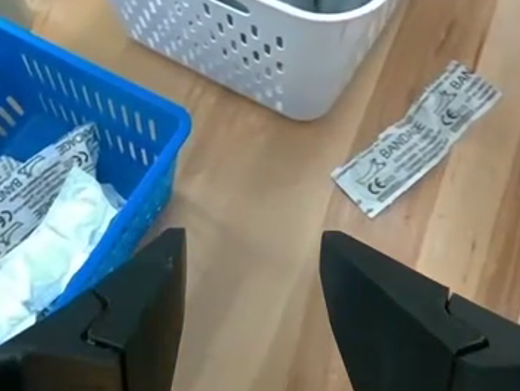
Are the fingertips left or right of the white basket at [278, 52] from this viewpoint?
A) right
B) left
B)

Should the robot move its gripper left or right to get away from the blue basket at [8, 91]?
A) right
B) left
A)

